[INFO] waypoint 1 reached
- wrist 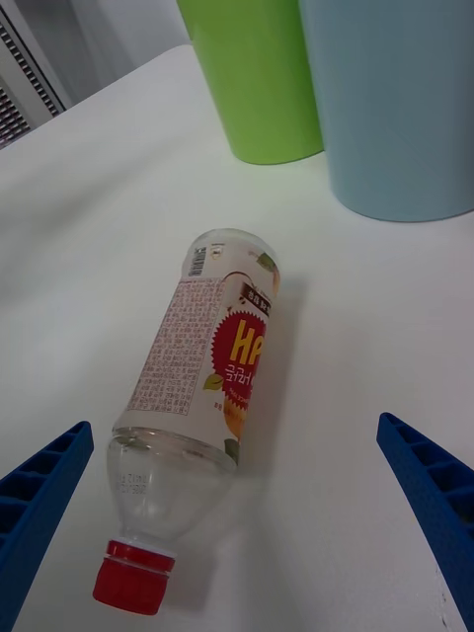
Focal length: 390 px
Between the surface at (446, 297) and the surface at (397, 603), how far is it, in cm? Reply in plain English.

I'd say 17.4 cm.

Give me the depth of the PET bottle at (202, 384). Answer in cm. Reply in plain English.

Depth: 19.5 cm.

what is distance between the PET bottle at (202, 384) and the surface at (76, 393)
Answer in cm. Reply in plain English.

Somewhere around 15.4 cm.

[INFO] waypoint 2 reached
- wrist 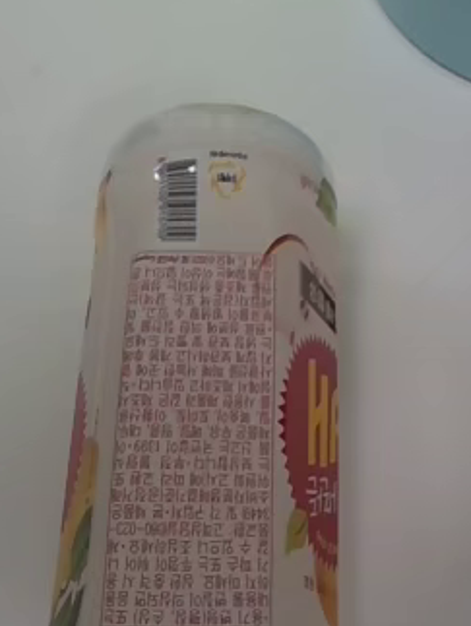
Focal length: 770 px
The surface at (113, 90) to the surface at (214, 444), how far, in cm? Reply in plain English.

Straight line: 18.0 cm.

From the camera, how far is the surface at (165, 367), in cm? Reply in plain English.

Depth: 17.0 cm.

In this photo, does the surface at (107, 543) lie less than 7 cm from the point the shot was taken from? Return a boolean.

false

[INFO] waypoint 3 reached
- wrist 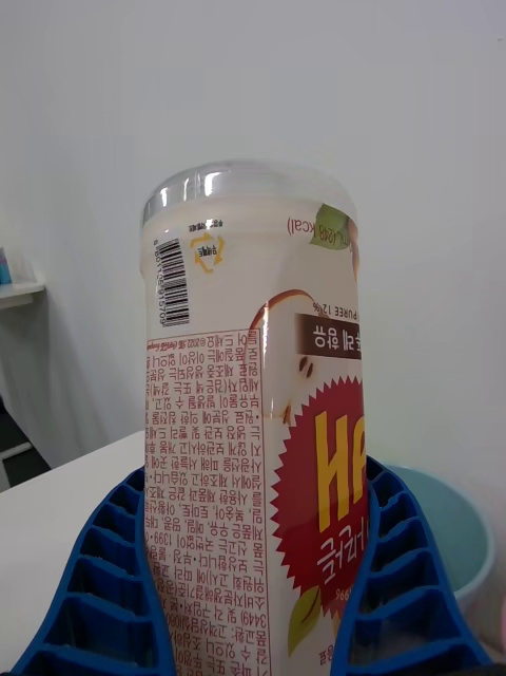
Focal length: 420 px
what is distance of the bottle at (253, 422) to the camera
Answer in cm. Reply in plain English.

Roughly 9.3 cm.

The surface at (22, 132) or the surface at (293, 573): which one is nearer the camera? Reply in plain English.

The surface at (293, 573).

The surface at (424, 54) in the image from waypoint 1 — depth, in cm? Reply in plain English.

It's roughly 21.1 cm from the lens.

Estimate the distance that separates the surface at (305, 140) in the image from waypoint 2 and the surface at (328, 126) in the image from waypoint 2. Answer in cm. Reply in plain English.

That's roughly 8.2 cm.

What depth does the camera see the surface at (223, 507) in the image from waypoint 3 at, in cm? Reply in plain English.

It's 9.3 cm away.

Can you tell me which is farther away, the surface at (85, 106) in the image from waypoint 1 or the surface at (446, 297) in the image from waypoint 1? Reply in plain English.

The surface at (85, 106) in the image from waypoint 1 is more distant.

